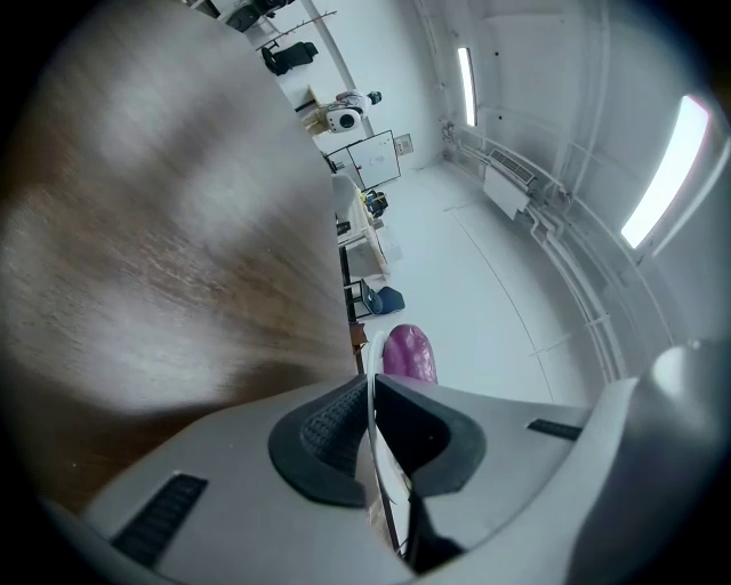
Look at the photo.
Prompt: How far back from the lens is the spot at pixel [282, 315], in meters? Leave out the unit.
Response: 0.19

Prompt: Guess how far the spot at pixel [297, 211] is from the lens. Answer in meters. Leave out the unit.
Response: 0.31

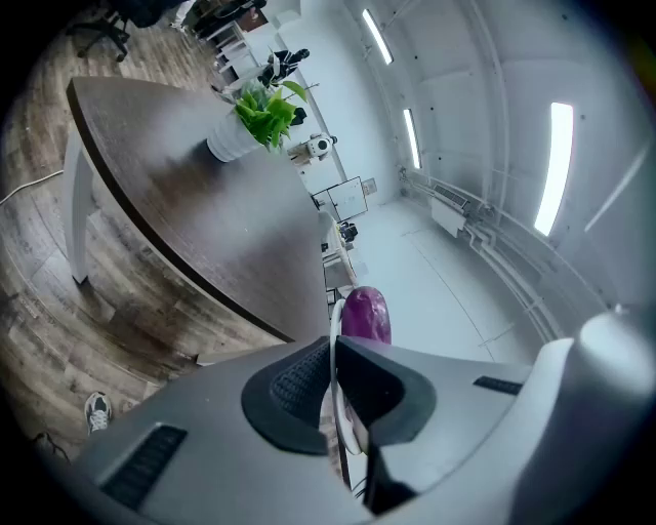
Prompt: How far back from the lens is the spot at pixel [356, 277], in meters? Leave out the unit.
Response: 2.65

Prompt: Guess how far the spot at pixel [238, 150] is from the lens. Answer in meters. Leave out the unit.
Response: 0.26

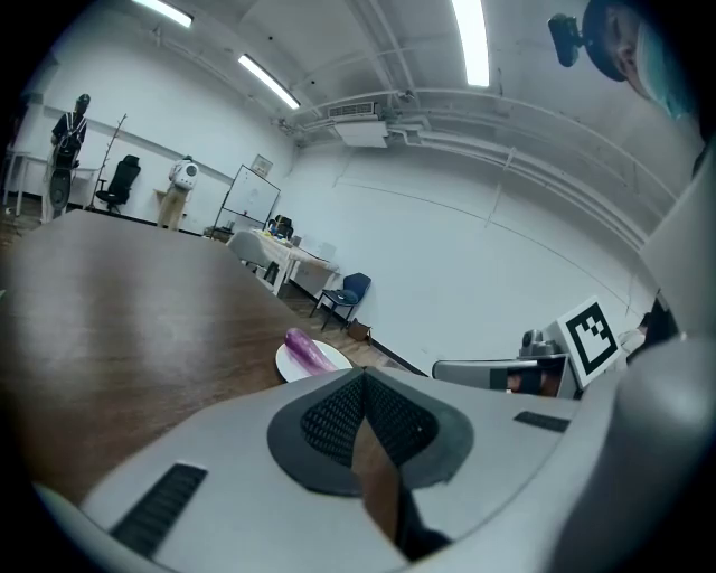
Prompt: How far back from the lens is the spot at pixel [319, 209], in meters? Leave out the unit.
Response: 2.91

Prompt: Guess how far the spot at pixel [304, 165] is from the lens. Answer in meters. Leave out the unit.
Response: 3.31

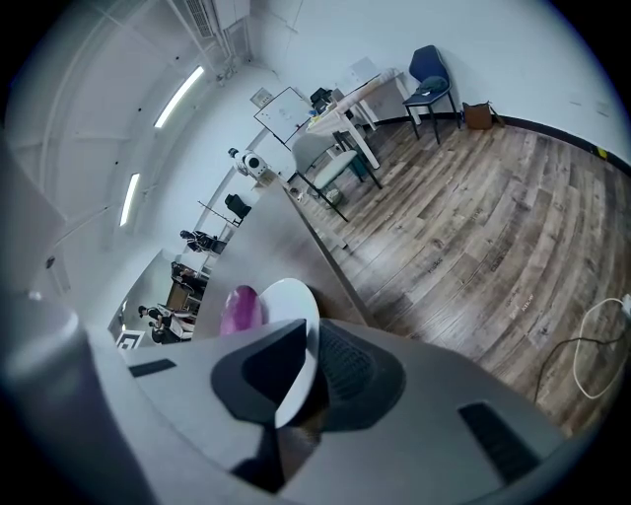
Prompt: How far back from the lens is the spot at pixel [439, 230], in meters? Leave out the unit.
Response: 0.72

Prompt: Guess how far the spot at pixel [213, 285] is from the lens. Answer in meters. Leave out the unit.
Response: 0.61

